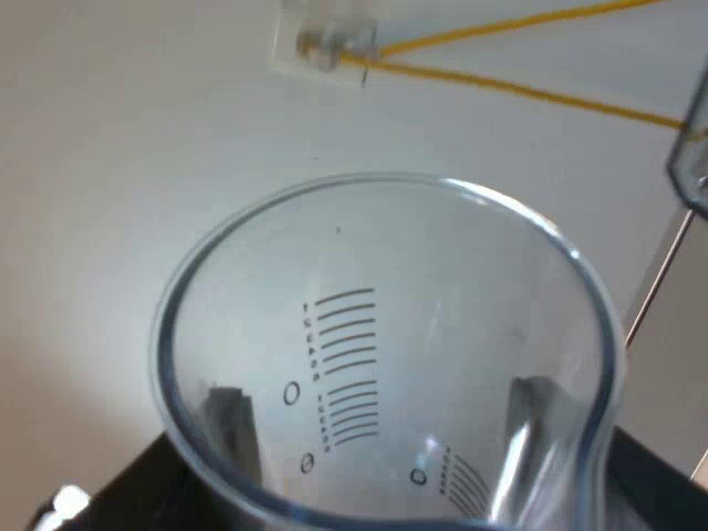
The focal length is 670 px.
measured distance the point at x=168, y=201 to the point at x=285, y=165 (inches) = 6.4
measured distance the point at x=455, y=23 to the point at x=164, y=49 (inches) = 13.8
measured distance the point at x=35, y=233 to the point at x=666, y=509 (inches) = 36.9
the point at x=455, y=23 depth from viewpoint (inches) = 31.6
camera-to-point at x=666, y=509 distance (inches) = 2.9
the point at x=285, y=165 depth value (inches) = 34.3
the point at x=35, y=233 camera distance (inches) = 34.9
